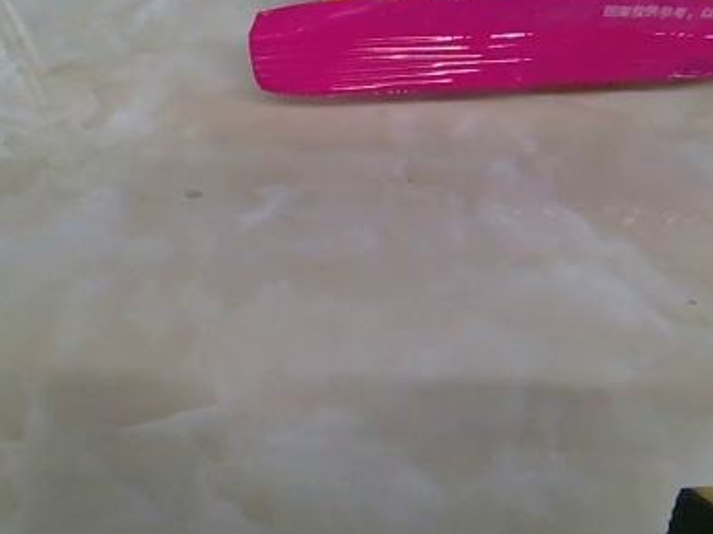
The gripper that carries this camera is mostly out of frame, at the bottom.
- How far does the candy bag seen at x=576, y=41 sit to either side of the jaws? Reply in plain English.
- 0.066 metres right to line up with the candy bag seen at x=576, y=41.
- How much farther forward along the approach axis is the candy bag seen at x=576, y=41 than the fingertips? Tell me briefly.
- Roughly 0.118 metres ahead of the tips.
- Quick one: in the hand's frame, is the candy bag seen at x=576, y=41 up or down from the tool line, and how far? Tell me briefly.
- 0.041 metres up in the tool frame.
